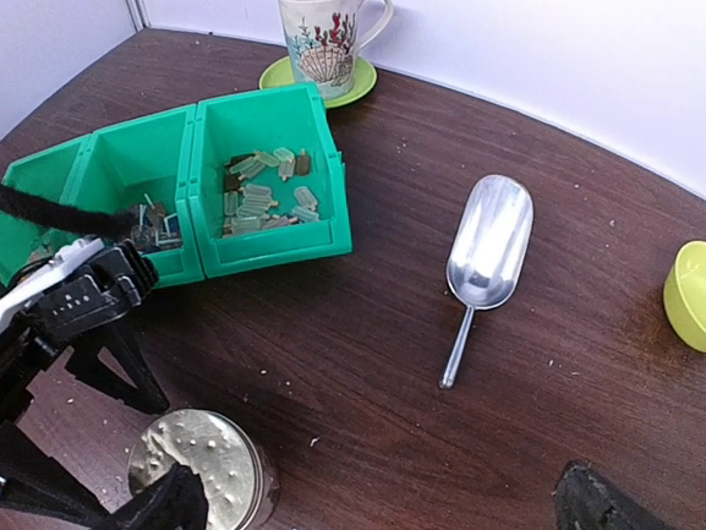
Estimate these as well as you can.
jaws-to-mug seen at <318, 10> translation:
0.059 m to the left, 0.187 m up, 0.389 m forward
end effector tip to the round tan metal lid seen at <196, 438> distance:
0.163 m
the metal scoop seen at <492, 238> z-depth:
0.313 m
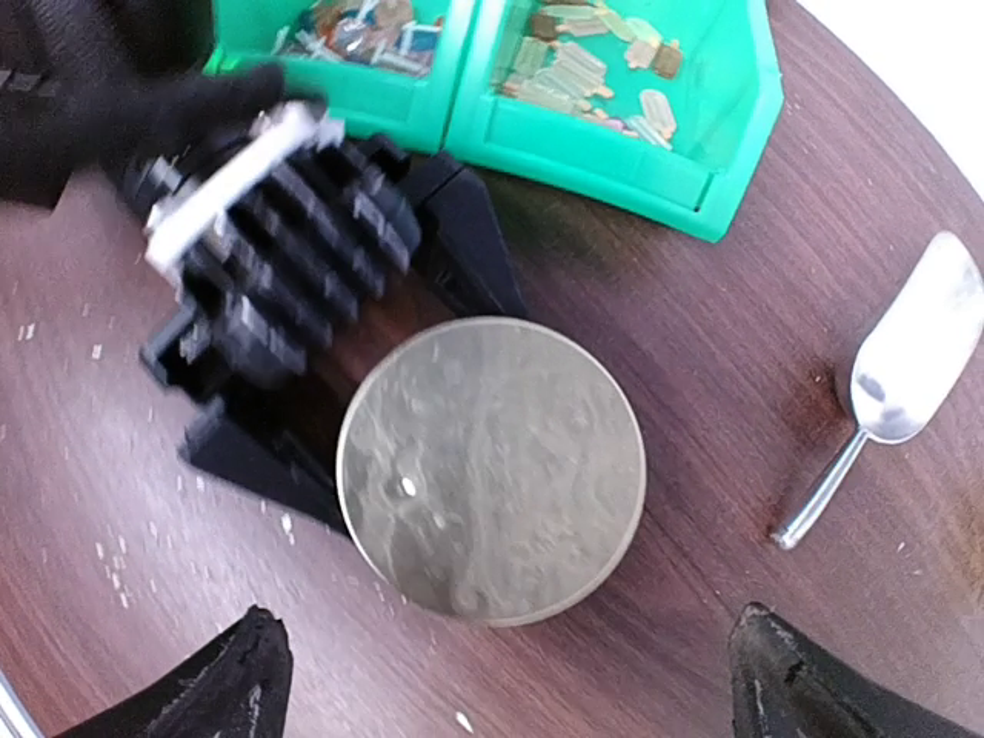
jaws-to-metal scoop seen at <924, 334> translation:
0.192 m to the right, 0.027 m up, 0.111 m forward
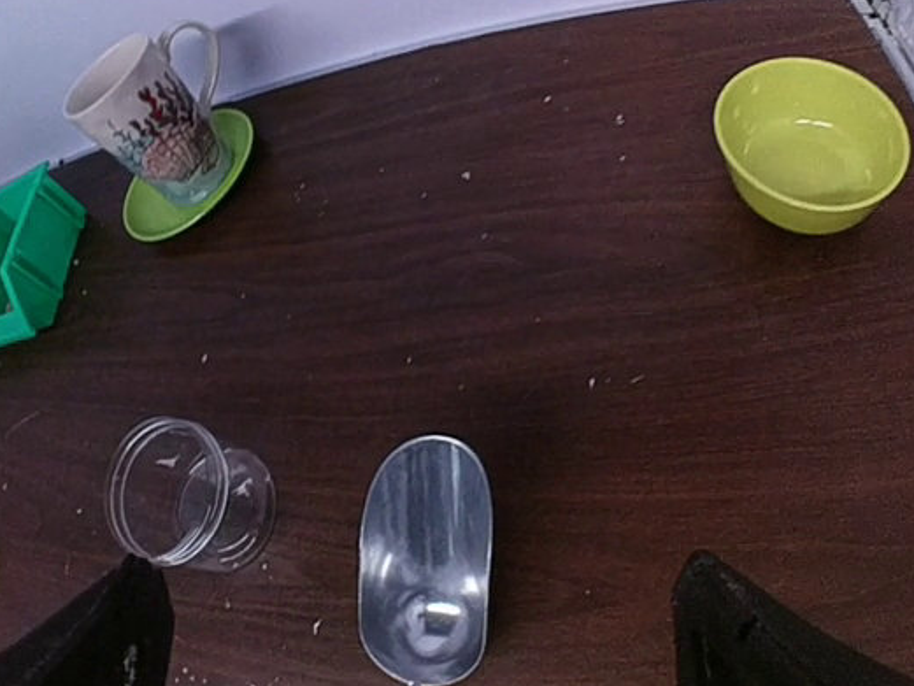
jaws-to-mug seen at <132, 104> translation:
0.211 m to the left, 0.047 m up, 0.358 m forward
